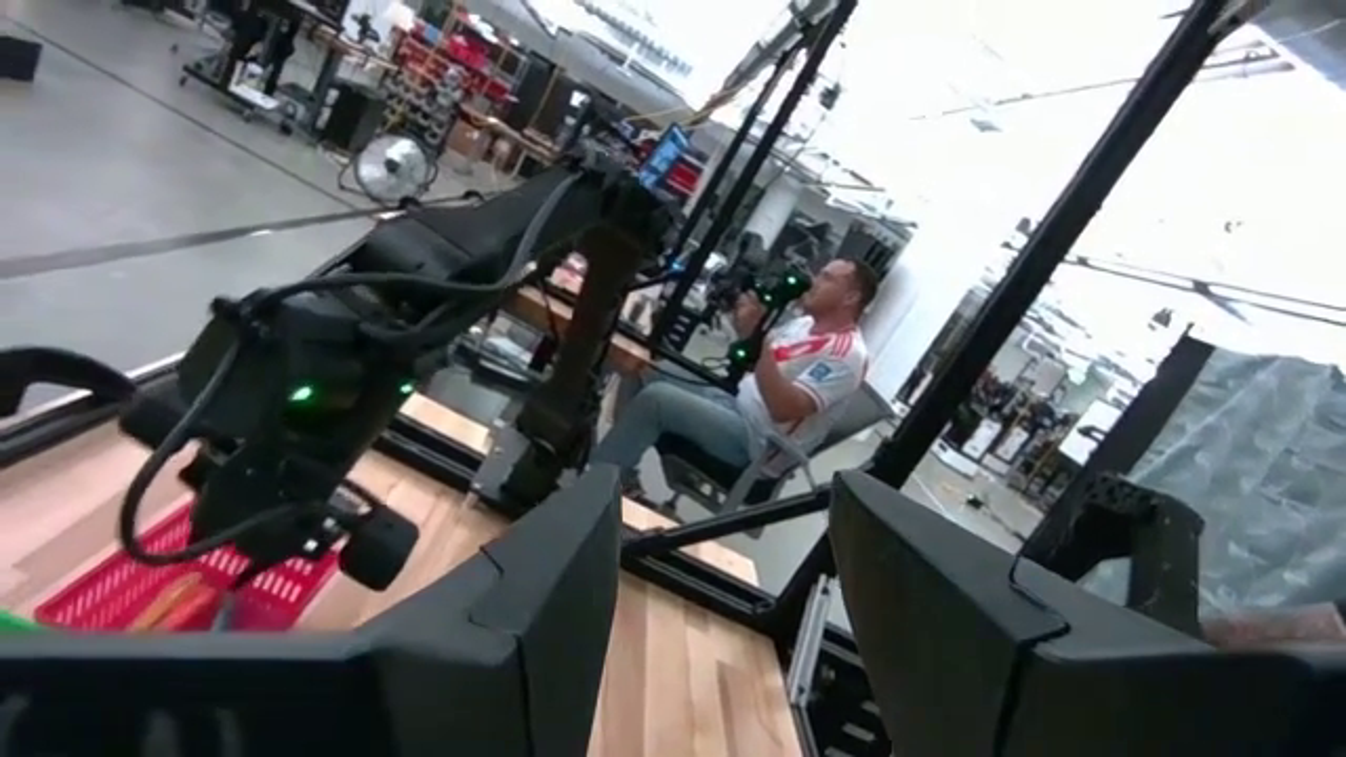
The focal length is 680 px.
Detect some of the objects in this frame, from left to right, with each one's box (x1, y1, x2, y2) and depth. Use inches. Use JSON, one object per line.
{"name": "office chair", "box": [656, 383, 896, 513], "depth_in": 85.3}
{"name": "gray plastic sheet", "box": [1085, 349, 1346, 614], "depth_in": 78.2}

